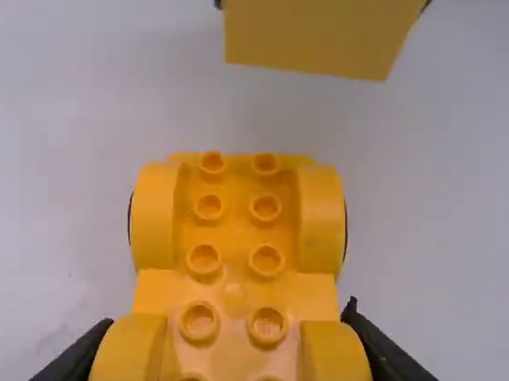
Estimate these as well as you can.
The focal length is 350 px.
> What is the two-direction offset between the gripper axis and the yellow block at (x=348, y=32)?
right by 24 millimeters, up by 73 millimeters
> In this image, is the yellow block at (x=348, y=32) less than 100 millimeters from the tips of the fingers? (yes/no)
yes
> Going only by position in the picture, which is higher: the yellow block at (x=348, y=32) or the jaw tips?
the yellow block at (x=348, y=32)
